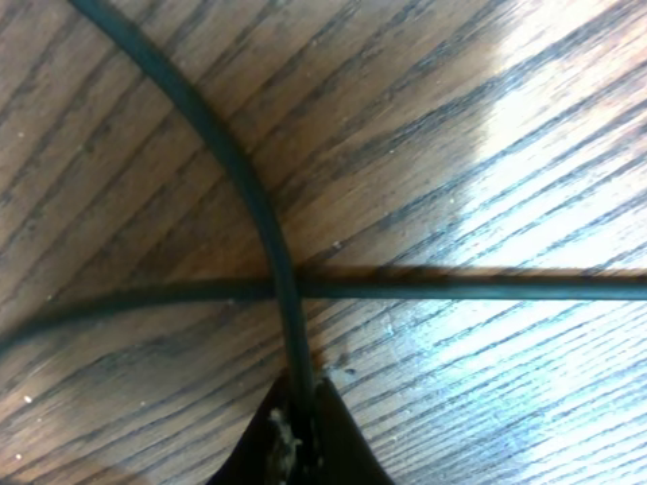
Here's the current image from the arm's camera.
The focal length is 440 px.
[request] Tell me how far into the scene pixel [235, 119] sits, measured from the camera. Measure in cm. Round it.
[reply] 7 centimeters
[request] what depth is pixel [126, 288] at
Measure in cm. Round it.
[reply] 9 centimeters
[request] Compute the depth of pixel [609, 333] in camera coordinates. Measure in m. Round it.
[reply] 0.09 meters
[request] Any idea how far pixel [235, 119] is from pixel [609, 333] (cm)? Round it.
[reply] 8 centimeters
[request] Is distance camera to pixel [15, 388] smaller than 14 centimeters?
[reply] yes
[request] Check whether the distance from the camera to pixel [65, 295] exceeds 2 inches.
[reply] yes
